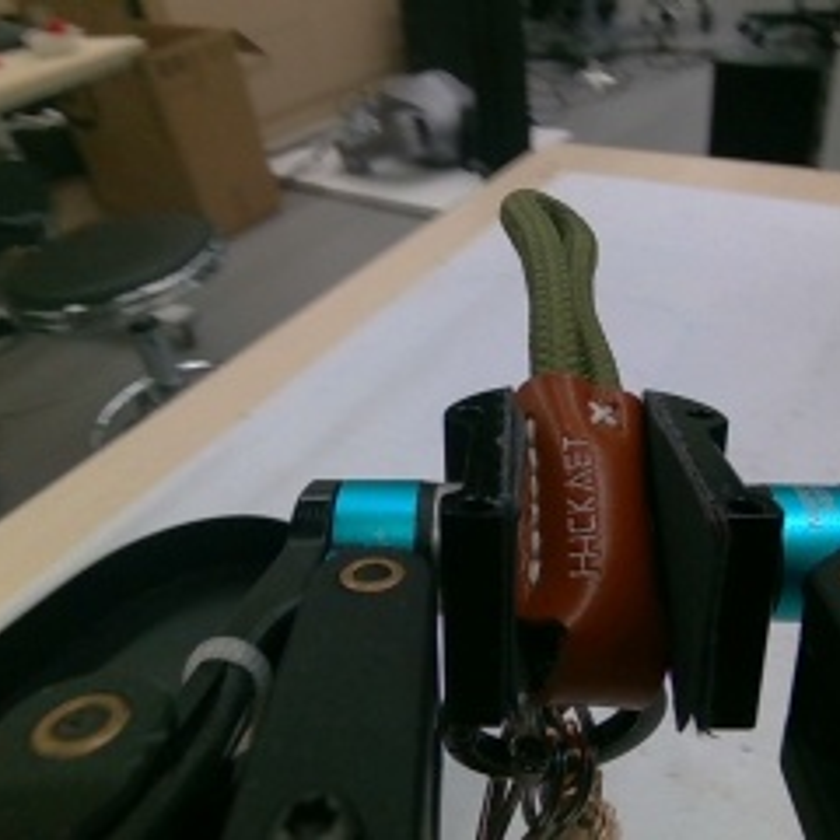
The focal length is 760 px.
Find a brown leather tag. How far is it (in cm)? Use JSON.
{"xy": [582, 582], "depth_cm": 8.7}
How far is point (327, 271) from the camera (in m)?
2.017
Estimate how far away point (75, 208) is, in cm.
225.3
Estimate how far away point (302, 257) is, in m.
2.106
